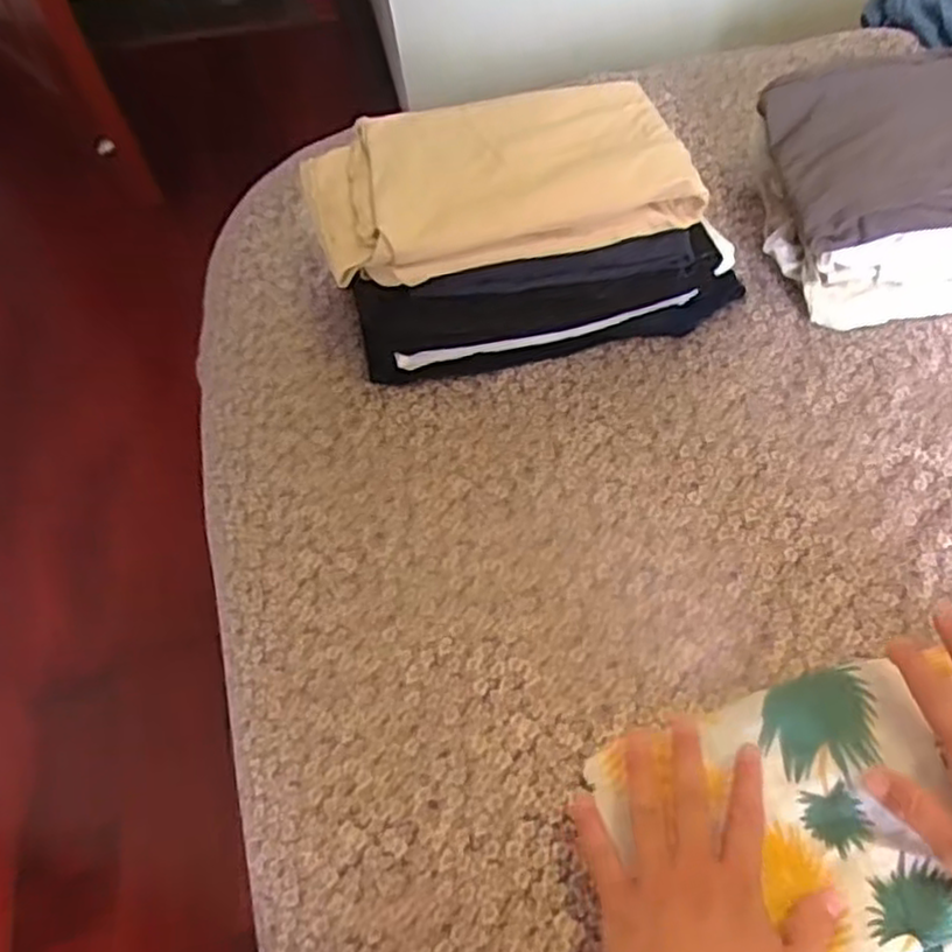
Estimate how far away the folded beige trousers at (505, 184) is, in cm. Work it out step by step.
Opposite edges: (313, 217), (683, 142)
True size ≈ 28.7 cm
Size in pixels = sqrt((683 - 313)^2 + (217 - 142)^2) = 378 px
Focal length ≈ 820 px
Distance from the camera = focal length * true size / size in pixels = 820 * 28.7 / 378 = 62.3 cm
